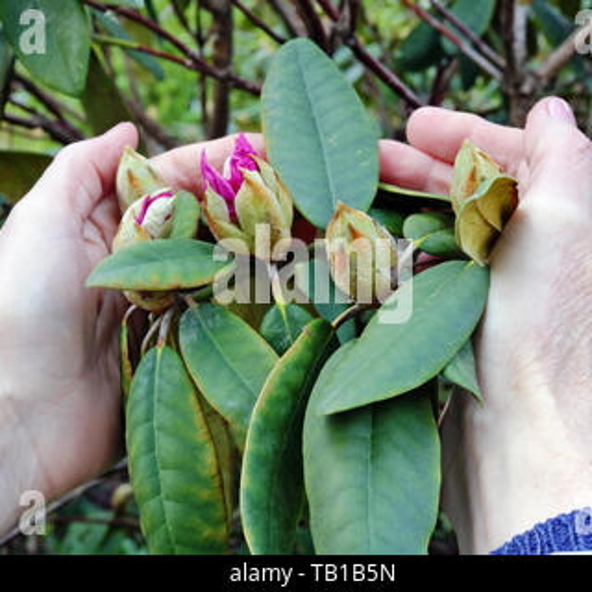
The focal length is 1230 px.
Question: Along the viewing direction, how far away is the flower bud at (480, 202) in inches?
Answer: 21.4 inches

Question: How far is the surface at (537, 332) from me, looking through this camera in inches?
Answer: 22.1 inches

Question: What distance is the green leaf at (280, 446) from the camera at in inches?
Answer: 21.2 inches

Question: How far off is the surface at (365, 167) from whoever took this picture in inches?
Answer: 24.7 inches

